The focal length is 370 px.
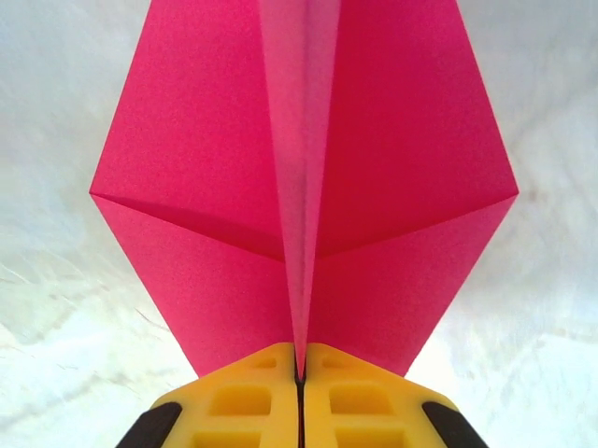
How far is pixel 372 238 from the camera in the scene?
8.8cm

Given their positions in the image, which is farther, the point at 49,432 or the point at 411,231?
the point at 49,432

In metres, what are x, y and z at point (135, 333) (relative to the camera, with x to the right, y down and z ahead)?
(-0.060, 0.041, 0.138)

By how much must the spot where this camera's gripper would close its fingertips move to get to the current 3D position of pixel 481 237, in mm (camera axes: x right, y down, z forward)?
(46, -32, 0)

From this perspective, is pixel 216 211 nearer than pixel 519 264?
Yes

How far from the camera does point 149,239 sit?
9.1 cm

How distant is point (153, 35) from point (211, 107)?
0.069ft

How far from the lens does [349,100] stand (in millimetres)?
84

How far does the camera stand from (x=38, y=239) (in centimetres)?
13.7

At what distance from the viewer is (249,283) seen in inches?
3.67

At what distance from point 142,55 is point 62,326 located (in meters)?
0.112

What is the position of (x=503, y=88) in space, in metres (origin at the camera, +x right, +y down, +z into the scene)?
(0.062, -0.041, 0.108)

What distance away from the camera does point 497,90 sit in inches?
4.28

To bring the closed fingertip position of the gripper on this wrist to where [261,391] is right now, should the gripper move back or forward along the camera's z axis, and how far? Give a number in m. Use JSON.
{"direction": "back", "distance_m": 0.023}

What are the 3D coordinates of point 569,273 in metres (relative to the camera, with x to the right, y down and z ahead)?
(0.087, 0.015, 0.115)

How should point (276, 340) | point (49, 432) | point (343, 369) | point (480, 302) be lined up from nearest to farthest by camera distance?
point (343, 369) → point (276, 340) → point (480, 302) → point (49, 432)

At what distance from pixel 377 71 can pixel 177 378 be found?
12.6 centimetres

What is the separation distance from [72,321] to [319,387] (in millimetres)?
117

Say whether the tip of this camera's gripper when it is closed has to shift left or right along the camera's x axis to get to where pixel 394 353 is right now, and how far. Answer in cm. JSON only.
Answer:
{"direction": "right", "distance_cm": 2.6}

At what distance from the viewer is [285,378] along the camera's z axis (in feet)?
0.235

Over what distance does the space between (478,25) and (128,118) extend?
0.101m

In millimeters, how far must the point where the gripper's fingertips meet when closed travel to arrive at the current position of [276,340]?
10

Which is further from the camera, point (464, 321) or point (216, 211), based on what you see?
point (464, 321)

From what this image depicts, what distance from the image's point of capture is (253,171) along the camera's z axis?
8.9 cm

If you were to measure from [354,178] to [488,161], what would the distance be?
3.4 centimetres

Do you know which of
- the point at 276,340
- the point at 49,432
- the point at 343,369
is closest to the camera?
the point at 343,369

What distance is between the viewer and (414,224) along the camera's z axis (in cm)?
8.8
